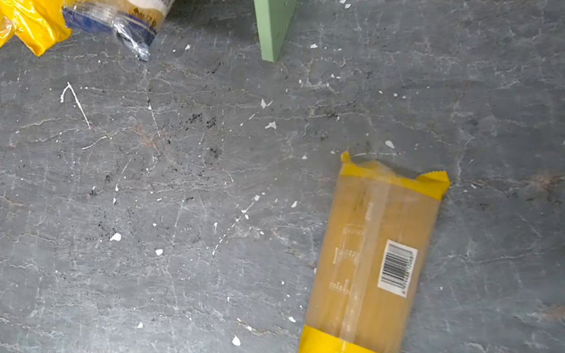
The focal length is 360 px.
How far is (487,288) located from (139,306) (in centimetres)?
31.1

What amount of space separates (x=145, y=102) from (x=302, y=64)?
0.572ft

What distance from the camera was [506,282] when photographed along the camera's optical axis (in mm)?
347

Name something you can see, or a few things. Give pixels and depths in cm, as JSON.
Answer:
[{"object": "yellow-ended bag", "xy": [365, 282], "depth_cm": 31.0}]

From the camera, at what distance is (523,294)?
34.5cm

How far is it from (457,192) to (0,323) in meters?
0.480

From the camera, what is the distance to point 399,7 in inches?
16.22

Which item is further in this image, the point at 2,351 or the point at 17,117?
the point at 17,117

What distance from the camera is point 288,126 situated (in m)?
0.382

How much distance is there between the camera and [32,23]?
244mm

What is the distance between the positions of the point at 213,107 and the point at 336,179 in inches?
5.71

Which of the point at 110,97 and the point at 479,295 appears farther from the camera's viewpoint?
the point at 110,97

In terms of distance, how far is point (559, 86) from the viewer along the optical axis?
15.31 inches

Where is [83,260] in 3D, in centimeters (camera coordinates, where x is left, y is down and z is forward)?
(21.6, 8.4, 34.9)

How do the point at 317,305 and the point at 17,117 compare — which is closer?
the point at 317,305

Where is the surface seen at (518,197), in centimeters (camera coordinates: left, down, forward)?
(-19.2, 1.9, 36.5)

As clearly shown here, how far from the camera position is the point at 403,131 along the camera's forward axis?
0.380 metres

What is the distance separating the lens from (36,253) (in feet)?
1.151
